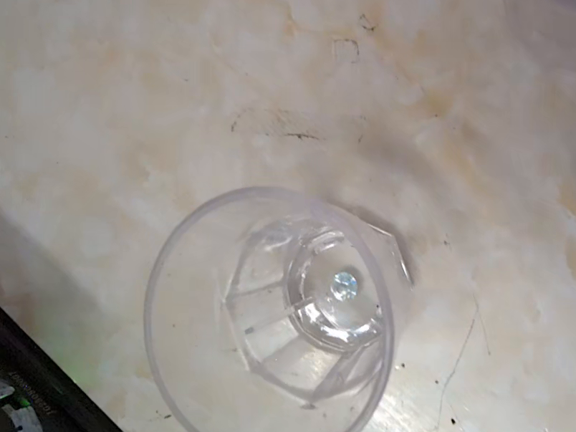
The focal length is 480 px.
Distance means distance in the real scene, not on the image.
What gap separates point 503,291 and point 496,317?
12mm

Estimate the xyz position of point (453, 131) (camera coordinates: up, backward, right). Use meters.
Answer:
(0.037, -0.214, 0.077)

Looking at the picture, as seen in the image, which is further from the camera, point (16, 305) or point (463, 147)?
point (16, 305)

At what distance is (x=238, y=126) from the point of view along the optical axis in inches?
10.17

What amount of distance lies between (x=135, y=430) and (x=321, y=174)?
0.167 m

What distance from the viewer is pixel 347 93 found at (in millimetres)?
235

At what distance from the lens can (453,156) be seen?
21.4cm

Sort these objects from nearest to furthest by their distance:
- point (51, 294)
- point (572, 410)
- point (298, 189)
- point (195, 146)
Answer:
1. point (572, 410)
2. point (298, 189)
3. point (195, 146)
4. point (51, 294)

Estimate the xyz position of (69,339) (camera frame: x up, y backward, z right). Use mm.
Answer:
(-65, -300, -116)

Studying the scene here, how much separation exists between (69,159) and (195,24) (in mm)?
99

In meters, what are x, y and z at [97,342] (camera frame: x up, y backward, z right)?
(-0.066, -0.293, -0.099)

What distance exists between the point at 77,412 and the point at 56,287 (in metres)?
0.066

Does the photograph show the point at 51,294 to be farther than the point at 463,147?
Yes

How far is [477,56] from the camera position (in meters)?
0.210

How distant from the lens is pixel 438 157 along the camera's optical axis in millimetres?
217

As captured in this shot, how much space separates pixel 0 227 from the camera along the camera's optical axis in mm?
318

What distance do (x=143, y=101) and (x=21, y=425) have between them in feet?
0.560

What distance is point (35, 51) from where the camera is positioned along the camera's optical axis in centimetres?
30.8

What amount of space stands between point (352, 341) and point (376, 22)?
0.143 metres

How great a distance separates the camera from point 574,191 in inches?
7.53

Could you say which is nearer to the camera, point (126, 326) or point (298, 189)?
point (298, 189)

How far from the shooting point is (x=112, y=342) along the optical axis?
28.9 centimetres

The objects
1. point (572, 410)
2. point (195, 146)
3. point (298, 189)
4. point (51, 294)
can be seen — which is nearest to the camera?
point (572, 410)
